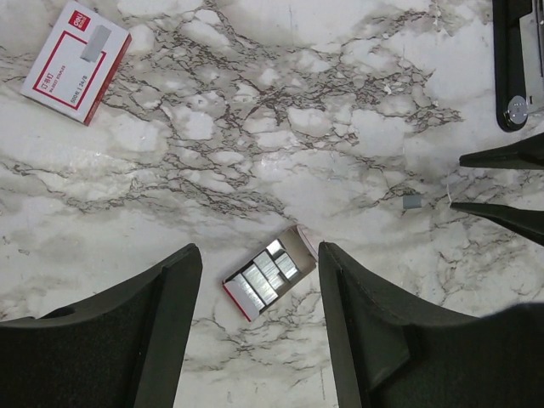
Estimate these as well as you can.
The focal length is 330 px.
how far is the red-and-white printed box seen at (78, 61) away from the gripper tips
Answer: 0.175 meters
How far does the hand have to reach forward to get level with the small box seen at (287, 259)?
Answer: 0.058 meters
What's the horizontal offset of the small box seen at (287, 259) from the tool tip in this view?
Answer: 0.018 meters right
